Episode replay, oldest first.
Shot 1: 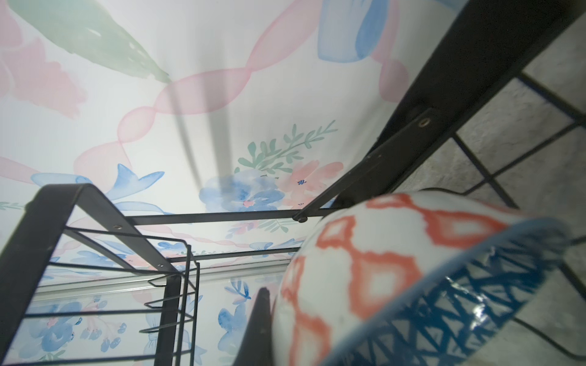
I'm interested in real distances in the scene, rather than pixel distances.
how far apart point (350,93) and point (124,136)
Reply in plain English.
Just about 23.0cm.
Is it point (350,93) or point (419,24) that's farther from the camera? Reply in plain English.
Point (350,93), it's more distant.
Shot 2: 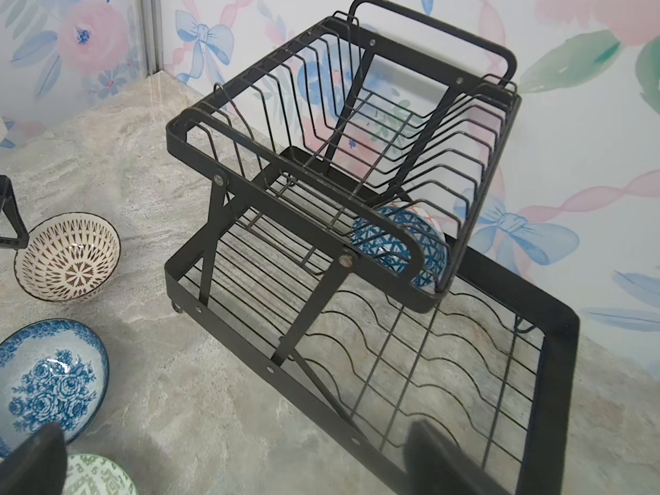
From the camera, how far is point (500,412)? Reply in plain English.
The depth is 45.7cm.
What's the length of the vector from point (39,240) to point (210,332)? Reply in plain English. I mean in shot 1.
Around 62.4cm.
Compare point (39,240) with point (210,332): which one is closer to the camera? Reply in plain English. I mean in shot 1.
Point (39,240), by the look of it.
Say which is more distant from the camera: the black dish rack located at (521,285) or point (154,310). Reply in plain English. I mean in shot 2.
The black dish rack located at (521,285) sits farther back.
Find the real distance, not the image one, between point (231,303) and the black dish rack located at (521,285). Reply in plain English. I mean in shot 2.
Best guess: 36.1cm.
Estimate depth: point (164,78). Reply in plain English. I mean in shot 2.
It's roughly 65.3cm from the lens.
